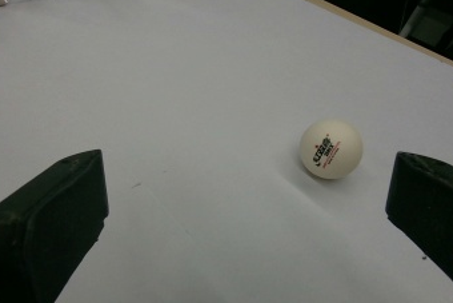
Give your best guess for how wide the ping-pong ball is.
~3.6 centimeters
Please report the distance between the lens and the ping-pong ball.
~17.4 centimeters
